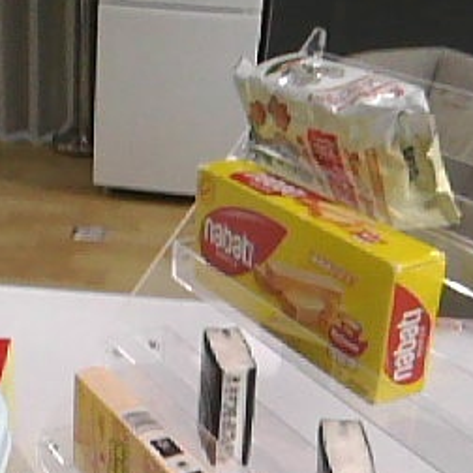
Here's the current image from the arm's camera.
What's the grasp width for the yellow carton at (308, 259)? Answer in a sentence.
The true width of the yellow carton at (308, 259) is 8.9 cm.
Quick one: depth of the yellow carton at (308, 259)? Answer in a sentence.
The yellow carton at (308, 259) has a depth from the camera of 54.4 cm.
